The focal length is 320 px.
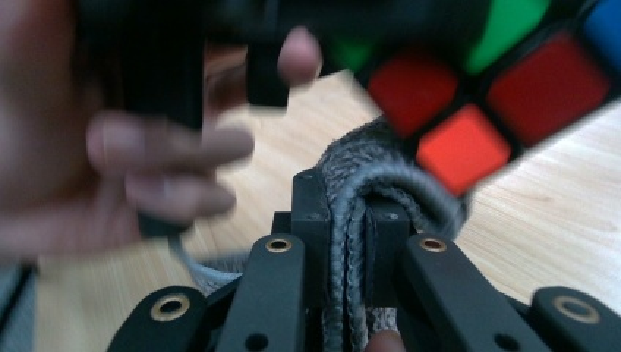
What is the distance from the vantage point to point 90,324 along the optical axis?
0.659ft

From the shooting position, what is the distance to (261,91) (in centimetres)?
11.9

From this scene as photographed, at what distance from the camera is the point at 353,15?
4.8 centimetres

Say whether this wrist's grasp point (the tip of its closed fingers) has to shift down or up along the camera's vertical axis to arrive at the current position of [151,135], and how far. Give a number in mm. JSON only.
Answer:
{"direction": "up", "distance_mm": 18}

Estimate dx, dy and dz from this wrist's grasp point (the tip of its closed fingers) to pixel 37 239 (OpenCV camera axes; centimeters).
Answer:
(-10.6, 1.6, 0.1)

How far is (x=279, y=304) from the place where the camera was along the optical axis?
6.5 centimetres

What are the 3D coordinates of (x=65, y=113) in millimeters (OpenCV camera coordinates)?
(-63, -16, 81)

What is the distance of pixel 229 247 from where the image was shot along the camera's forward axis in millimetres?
245

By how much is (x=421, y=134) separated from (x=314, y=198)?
0.05 metres

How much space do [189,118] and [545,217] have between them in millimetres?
268

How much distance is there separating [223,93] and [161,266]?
160 millimetres

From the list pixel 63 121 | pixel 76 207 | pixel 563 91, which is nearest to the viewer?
pixel 563 91

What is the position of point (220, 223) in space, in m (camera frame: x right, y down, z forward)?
(-0.075, 0.040, 0.268)

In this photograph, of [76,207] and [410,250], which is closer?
[410,250]

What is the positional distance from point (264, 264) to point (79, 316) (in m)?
0.20

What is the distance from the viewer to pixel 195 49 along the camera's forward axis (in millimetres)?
62

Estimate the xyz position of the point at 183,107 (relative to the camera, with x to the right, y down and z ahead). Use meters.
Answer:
(-0.027, -0.015, 0.068)

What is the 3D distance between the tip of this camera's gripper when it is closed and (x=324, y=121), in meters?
0.31

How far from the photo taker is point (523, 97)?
0.05 m

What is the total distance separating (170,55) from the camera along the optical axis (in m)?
0.07

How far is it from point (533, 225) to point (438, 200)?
7.35 inches

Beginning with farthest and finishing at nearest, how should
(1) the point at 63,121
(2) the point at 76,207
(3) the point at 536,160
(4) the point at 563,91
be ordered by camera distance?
(3) the point at 536,160, (2) the point at 76,207, (1) the point at 63,121, (4) the point at 563,91

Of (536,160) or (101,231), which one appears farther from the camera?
(536,160)

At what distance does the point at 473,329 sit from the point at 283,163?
0.28m

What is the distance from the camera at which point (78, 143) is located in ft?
0.30

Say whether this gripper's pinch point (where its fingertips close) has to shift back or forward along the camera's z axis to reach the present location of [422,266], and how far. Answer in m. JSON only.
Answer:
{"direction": "back", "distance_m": 0.035}

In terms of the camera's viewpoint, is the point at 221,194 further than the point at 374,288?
Yes
